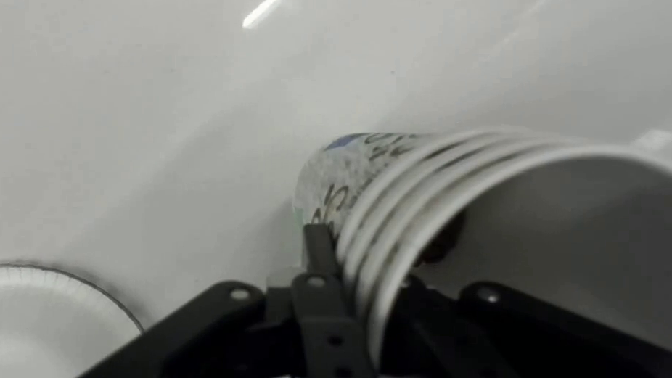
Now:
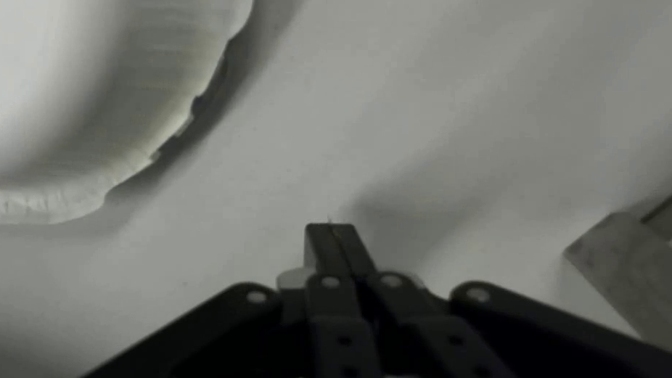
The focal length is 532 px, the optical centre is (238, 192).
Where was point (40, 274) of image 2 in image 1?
out of view
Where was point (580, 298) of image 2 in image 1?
out of view
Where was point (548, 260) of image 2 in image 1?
out of view
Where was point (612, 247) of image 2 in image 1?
out of view
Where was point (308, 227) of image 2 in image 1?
on the gripper
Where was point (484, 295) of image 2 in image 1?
on the gripper
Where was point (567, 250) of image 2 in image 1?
out of view
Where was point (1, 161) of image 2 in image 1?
out of view
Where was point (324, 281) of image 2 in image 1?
on the gripper
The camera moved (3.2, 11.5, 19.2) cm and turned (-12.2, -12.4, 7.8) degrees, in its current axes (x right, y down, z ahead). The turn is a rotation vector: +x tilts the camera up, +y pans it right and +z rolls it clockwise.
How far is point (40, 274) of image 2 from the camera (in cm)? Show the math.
Match in image 1: out of view, so can't triangulate
Depth ≈ 19.9 cm
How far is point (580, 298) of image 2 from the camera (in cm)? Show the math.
Match in image 1: out of view, so can't triangulate
Depth ≈ 20.1 cm
